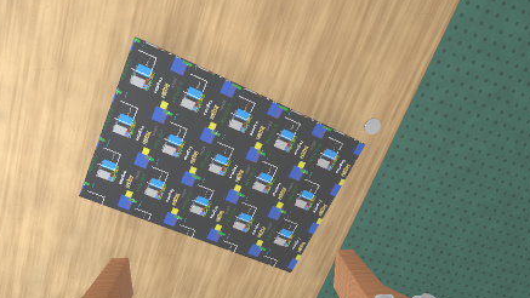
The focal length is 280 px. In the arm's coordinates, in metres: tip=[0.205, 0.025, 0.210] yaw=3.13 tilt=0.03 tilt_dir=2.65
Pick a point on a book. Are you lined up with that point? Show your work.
Book: pixel (216, 159)
Where the gripper would land: (226, 165)
Error right in the picture ≈ -0.010 m
Error up in the picture ≈ 0.007 m
Picture right, in the arm's axes = (cos(yaw), sin(yaw)) = (cos(3.13), sin(3.13)) = (-1.000, 0.012)
Picture up, in the arm's axes = (-sin(yaw), cos(yaw)) = (-0.012, -1.000)
Move = error right × picture right + error up × picture up = -0.010 × (-1.000, 0.012) + 0.007 × (-0.012, -1.000) = (0.010, -0.007) m
Goal = tip + move = (0.205, 0.025) + (0.010, -0.007) = (0.215, 0.018) m
Length of the move = √(0.010² + (-0.007)²) = 0.012 m
Lined up (within 0.02 m)? 0.012 < 0.02, so yes
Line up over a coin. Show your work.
Coin: pixel (372, 126)
Where the gripper would land: (226, 165)
Error right in the picture ≈ 0.171 m
Error up in the picture ≈ 0.028 m
Picture right, in the arm's axes = (cos(yaw), sin(yaw)) = (cos(3.13), sin(3.13)) = (-1.000, 0.012)
Picture up, in the arm's axes = (-sin(yaw), cos(yaw)) = (-0.012, -1.000)
Move = error right × picture right + error up × picture up = 0.171 × (-1.000, 0.012) + 0.028 × (-0.012, -1.000) = (-0.171, -0.026) m
Goal = tip + move = (0.205, 0.025) + (-0.171, -0.026) = (0.034, -0.001) m
Length of the move = √((-0.171)² + (-0.026)²) = 0.173 m
Already lined up (within 0.02 m)? 0.173 ≥ 0.02, so no
